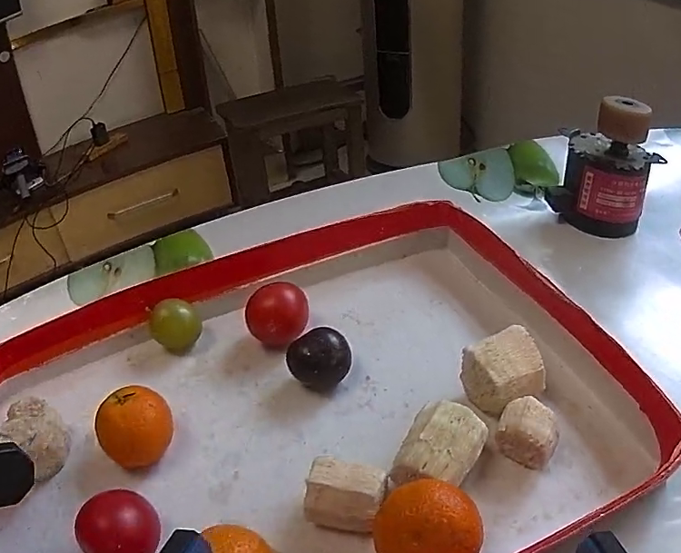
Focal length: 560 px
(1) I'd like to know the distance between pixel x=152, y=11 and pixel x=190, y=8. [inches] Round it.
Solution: 5 inches
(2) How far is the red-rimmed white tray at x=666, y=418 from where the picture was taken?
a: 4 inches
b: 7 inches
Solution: b
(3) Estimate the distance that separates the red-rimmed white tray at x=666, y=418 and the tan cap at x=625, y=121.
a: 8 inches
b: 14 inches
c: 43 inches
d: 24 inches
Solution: a
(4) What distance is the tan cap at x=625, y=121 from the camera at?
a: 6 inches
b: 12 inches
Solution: b
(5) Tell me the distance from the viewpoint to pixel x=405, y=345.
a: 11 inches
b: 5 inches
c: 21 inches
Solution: a
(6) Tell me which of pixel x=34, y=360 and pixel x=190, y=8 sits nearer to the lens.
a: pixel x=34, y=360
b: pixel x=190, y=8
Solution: a
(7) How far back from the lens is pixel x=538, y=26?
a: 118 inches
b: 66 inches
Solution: b
